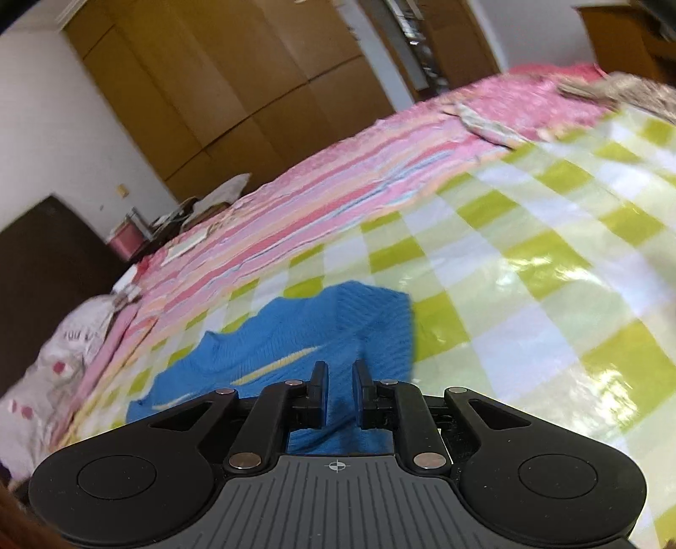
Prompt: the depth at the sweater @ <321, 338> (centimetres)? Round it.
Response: Estimated at 26 centimetres.

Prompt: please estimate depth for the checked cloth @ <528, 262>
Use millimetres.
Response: Approximately 215 millimetres.

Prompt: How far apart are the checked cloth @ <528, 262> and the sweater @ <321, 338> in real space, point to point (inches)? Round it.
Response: Approximately 7 inches.

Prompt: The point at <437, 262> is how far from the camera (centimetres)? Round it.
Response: 28 centimetres from the camera.

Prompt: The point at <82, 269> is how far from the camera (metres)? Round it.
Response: Looks like 1.03 metres.

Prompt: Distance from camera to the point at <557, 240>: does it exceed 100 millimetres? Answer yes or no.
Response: yes

